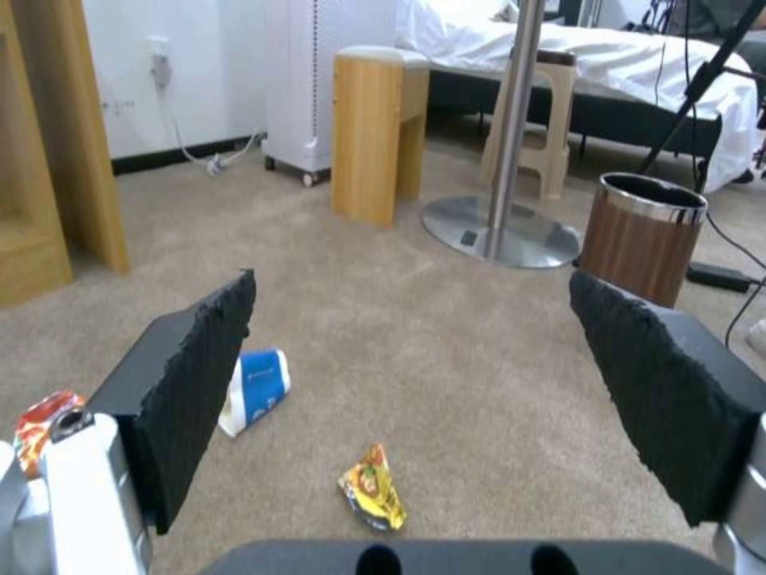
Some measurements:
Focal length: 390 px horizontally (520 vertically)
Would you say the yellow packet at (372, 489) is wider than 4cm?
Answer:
yes
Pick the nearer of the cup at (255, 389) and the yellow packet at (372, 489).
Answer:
Of the cup at (255, 389) and the yellow packet at (372, 489), the shallower in depth is the yellow packet.
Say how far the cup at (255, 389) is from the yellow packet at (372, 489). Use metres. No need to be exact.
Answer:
From the cup at (255, 389) to the yellow packet at (372, 489) it is 0.23m.
